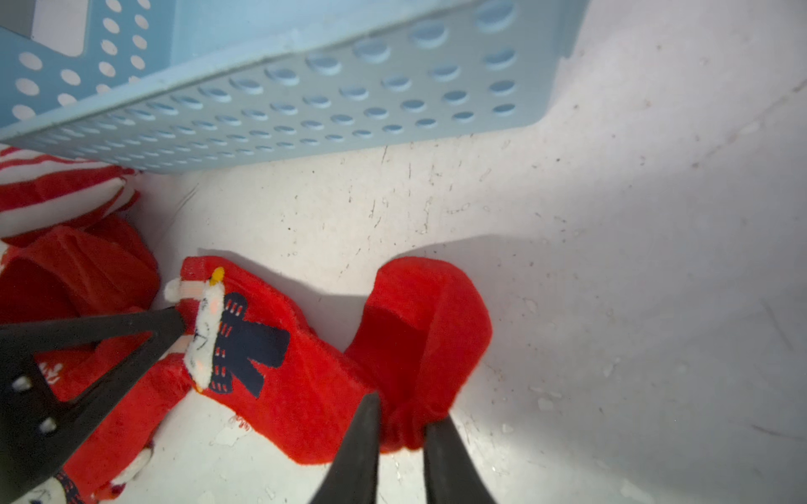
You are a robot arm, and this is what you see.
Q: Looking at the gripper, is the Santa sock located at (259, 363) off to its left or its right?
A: Left
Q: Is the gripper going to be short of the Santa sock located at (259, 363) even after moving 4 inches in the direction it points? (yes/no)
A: No
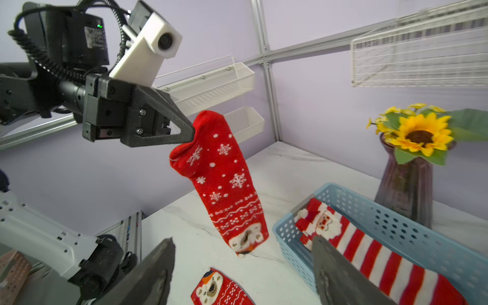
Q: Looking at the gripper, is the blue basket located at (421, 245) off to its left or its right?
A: Right
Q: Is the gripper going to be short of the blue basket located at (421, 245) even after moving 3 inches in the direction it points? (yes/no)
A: Yes
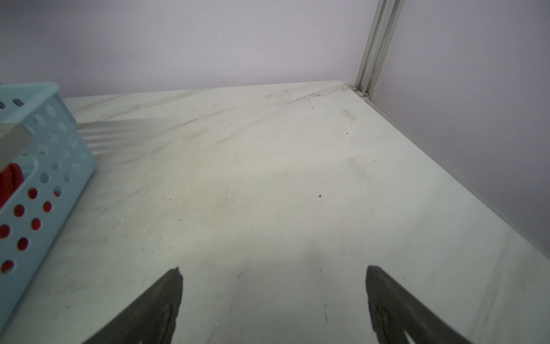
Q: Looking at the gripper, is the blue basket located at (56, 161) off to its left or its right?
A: Left
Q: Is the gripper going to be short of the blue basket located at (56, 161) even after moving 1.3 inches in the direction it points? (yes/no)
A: Yes
